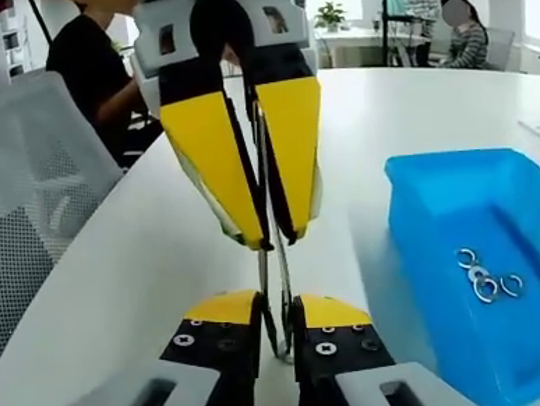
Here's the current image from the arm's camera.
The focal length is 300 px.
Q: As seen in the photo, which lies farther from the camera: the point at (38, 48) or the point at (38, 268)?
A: The point at (38, 48).
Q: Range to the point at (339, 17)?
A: About 2654 millimeters.
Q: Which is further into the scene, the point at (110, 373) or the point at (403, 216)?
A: The point at (403, 216).
